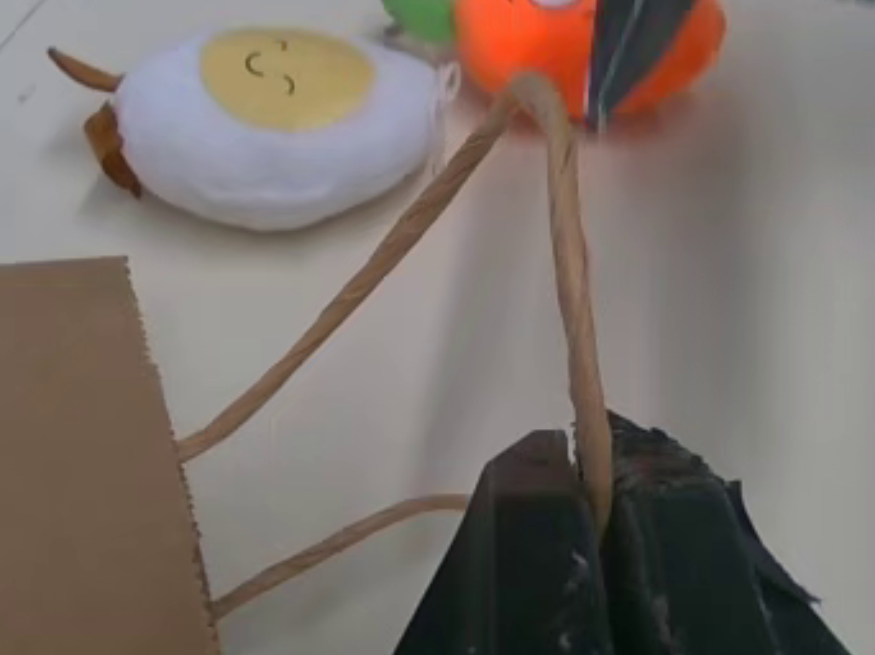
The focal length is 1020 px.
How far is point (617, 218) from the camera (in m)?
0.324
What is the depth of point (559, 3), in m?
0.316
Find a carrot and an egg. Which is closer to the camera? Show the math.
Carrot: pixel (571, 21), depth ≈ 31.5 cm
Egg: pixel (269, 118), depth ≈ 27.1 cm
Compare the depths: 27.1 < 31.5
Answer: egg
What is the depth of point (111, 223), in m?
0.308
